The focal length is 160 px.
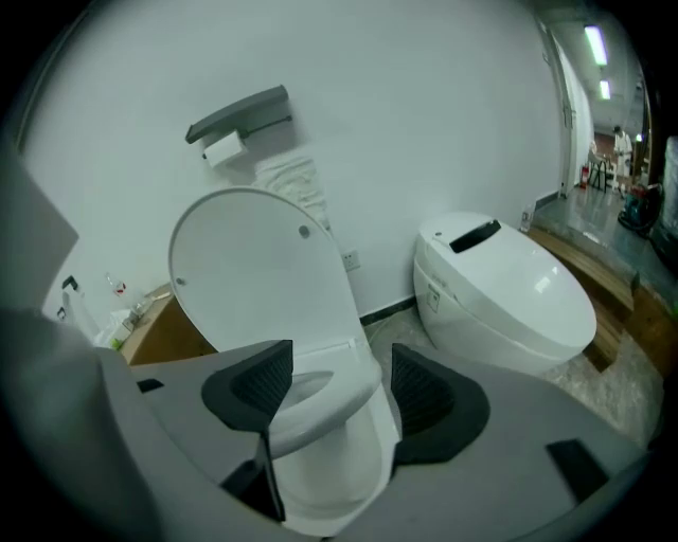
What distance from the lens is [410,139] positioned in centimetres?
44.3

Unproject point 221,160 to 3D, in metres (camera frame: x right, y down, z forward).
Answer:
(-0.313, -0.282, 0.320)

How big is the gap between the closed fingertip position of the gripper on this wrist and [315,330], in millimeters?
248

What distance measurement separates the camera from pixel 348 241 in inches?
23.73

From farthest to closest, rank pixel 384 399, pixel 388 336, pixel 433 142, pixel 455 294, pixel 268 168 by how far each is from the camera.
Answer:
pixel 388 336
pixel 433 142
pixel 455 294
pixel 384 399
pixel 268 168

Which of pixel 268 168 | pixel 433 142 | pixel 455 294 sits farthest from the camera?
pixel 433 142

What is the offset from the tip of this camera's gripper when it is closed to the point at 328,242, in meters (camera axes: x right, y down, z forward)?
(-0.012, -0.091, 0.149)

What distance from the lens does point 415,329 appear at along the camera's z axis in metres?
0.772

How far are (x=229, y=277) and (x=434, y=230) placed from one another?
61.3cm

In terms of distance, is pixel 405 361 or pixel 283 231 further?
pixel 283 231

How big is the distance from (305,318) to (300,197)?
8.98 inches

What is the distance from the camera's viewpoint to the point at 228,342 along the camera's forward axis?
313 mm

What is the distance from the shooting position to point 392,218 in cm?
58.6

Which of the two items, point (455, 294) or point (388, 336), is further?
point (388, 336)

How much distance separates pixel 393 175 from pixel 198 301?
661mm

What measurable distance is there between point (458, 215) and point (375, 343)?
0.724m

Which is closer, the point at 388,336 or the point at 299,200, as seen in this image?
the point at 299,200

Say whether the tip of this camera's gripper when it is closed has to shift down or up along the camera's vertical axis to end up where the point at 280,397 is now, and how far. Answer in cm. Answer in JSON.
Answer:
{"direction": "down", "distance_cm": 2.3}

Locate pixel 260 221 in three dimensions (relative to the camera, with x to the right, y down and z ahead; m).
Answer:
(-0.123, -0.069, 0.227)

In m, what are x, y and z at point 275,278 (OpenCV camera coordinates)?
(-0.113, 0.021, 0.269)

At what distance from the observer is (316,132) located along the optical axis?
15.48 inches

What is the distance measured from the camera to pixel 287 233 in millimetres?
241

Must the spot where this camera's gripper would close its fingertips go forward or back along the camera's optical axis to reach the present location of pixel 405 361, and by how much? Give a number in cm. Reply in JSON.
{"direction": "back", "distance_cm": 3.4}

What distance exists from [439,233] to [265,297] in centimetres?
54.6

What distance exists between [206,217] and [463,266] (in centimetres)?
58.7

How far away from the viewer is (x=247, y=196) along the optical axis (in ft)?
0.681

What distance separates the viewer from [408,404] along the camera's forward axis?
66 millimetres
